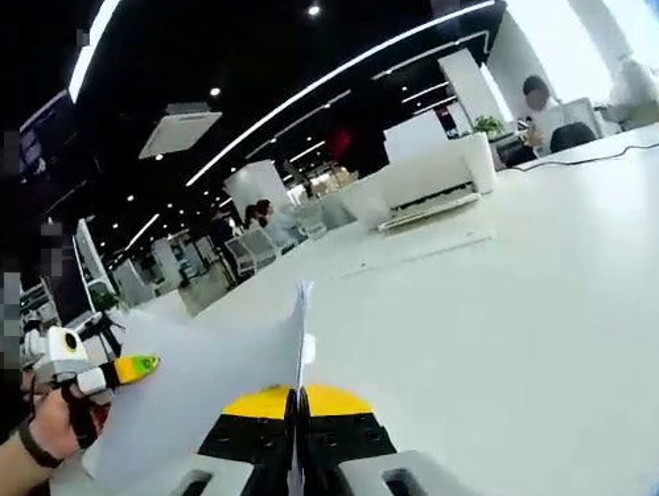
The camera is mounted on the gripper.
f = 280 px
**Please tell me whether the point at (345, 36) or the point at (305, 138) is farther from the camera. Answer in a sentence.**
Of the point at (345, 36) and the point at (305, 138), the more distant from the viewpoint is the point at (305, 138).

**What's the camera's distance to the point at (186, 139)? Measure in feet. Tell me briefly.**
The camera depth at the point at (186, 139) is 10.9 ft.

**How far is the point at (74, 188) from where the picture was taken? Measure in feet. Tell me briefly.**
The point at (74, 188) is at a depth of 1.8 ft.

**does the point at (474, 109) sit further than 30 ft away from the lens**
no

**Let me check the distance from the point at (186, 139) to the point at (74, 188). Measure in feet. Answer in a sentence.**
The distance separating the point at (186, 139) and the point at (74, 188) is roughly 10.9 ft.

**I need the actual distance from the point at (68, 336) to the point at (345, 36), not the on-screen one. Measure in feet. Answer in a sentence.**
The distance separating the point at (68, 336) and the point at (345, 36) is roughly 13.9 ft.

